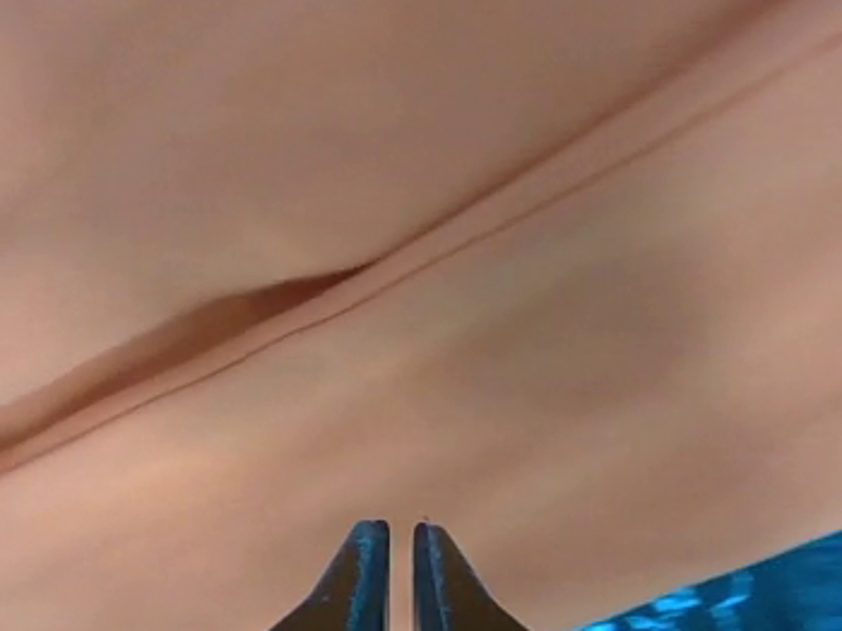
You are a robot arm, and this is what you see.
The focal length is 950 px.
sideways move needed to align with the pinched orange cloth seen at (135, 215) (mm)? left 47
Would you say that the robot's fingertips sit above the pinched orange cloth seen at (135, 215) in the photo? no
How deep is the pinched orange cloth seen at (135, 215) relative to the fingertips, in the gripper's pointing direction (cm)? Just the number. 5.5
